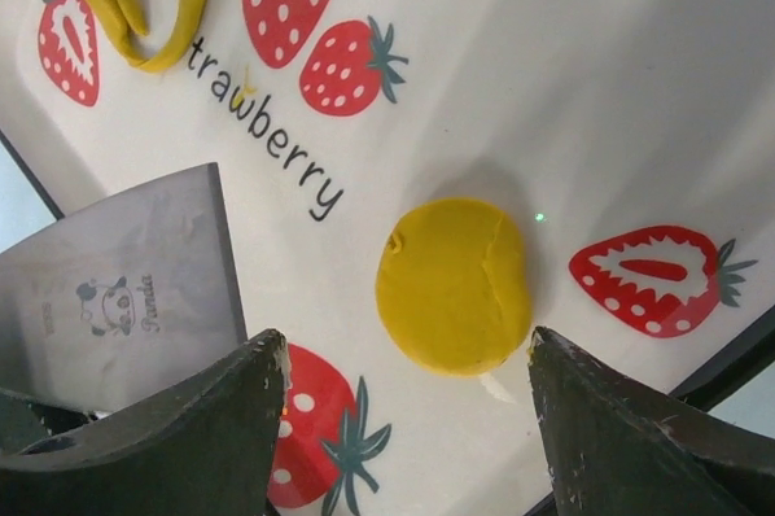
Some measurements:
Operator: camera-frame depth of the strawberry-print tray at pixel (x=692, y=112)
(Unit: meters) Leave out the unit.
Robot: 0.14
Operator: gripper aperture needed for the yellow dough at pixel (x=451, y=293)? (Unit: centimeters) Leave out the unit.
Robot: 5
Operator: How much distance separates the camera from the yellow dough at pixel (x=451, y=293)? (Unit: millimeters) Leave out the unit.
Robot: 168
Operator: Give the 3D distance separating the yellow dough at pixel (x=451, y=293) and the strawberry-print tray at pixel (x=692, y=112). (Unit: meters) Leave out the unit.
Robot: 0.08
